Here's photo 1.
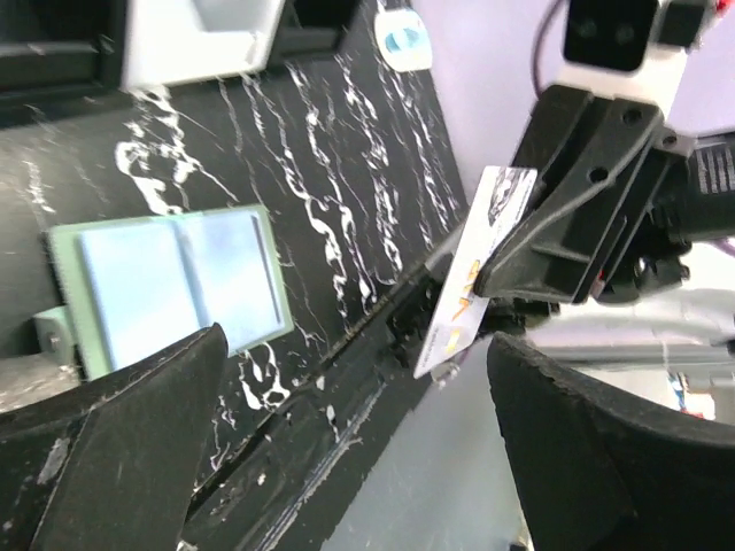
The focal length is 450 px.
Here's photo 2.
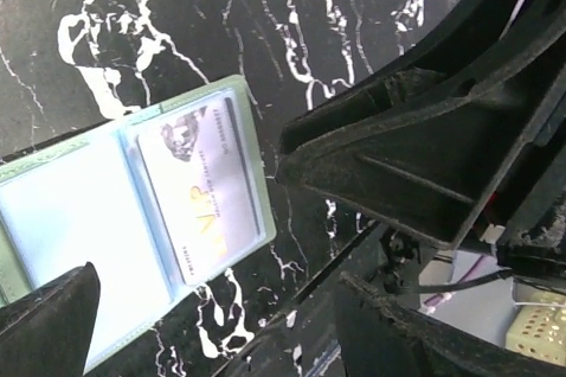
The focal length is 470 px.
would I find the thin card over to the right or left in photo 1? right
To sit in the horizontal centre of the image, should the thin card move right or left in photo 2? right
